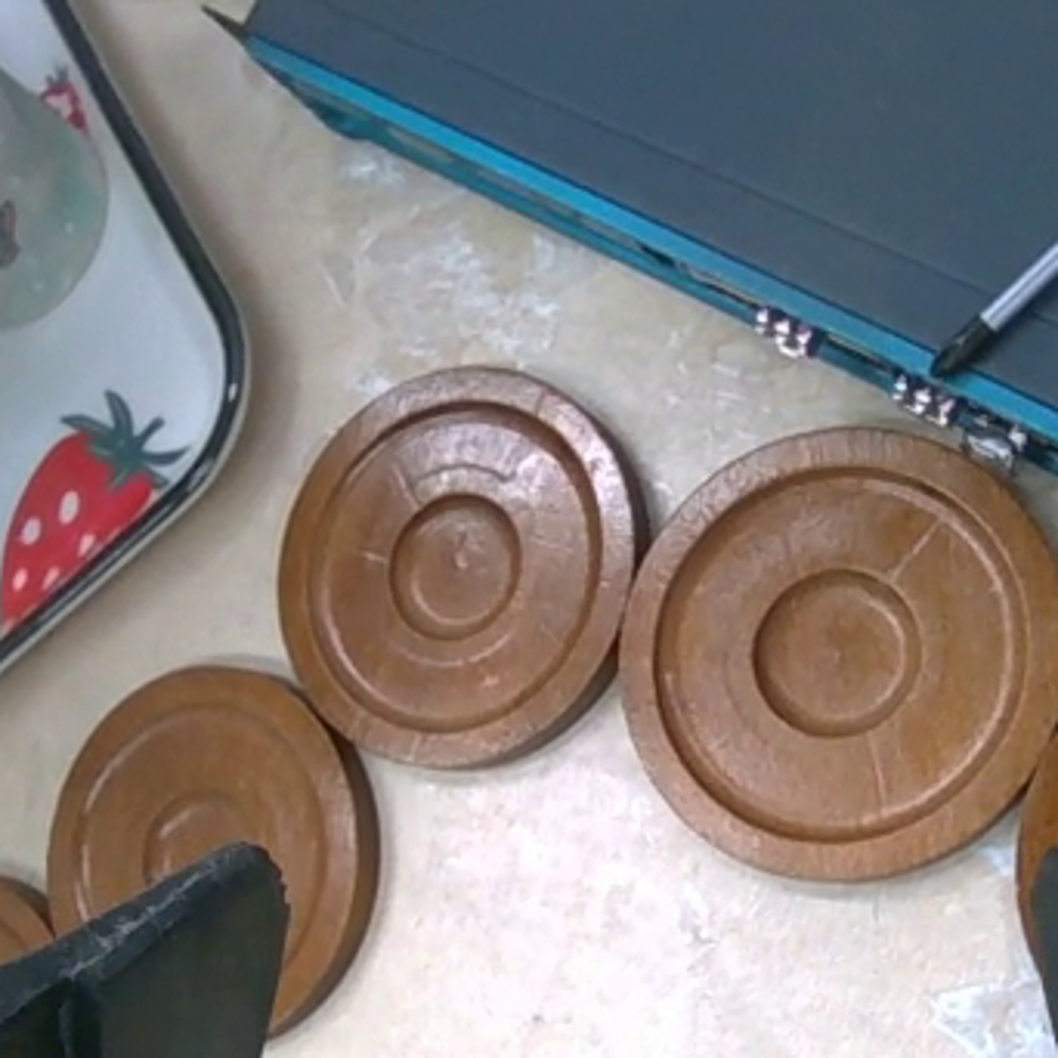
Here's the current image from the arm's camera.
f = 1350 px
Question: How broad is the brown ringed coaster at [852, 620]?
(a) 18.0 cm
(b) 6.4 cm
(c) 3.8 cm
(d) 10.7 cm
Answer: (d) 10.7 cm

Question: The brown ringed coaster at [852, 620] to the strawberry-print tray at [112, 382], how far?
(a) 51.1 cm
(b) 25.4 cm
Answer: (b) 25.4 cm

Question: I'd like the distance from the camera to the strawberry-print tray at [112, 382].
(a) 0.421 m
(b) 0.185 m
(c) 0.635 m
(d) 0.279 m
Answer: (a) 0.421 m

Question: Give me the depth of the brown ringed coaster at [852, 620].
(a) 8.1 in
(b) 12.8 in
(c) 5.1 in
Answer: (b) 12.8 in

